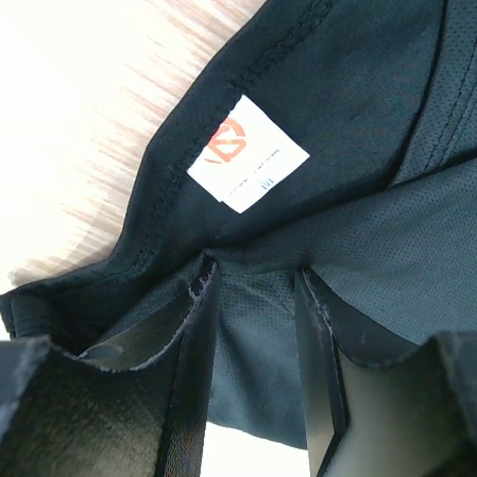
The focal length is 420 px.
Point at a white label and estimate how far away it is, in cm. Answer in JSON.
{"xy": [250, 155], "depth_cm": 12.2}
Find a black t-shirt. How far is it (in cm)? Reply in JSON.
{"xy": [441, 91], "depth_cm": 11.3}
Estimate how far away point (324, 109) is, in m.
0.115
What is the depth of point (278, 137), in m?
0.119
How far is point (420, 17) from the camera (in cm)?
10.4
